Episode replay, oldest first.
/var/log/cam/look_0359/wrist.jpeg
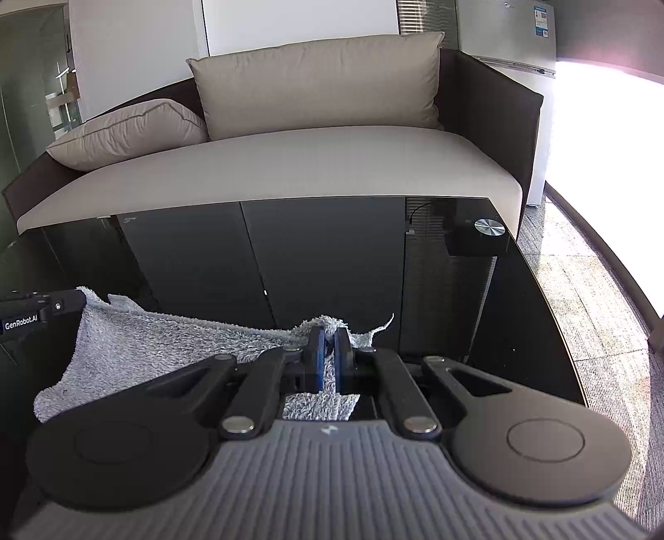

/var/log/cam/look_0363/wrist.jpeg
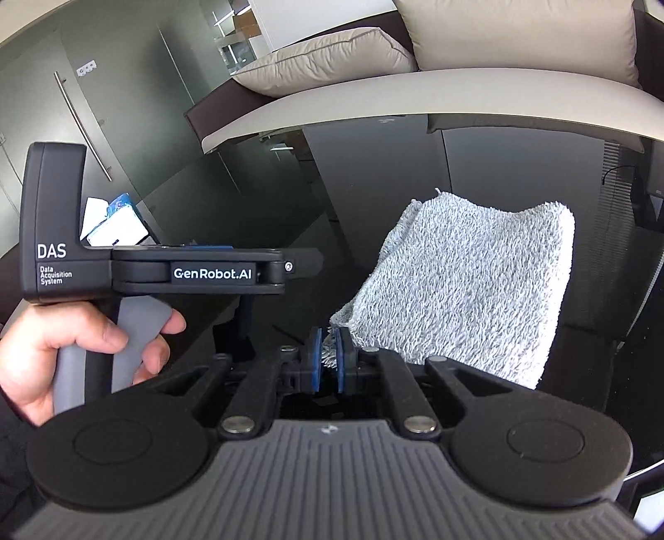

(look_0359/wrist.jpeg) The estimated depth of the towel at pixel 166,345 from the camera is 0.202 m.
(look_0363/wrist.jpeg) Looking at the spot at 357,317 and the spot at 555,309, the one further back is the spot at 357,317.
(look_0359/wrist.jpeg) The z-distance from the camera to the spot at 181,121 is 1.075 m.
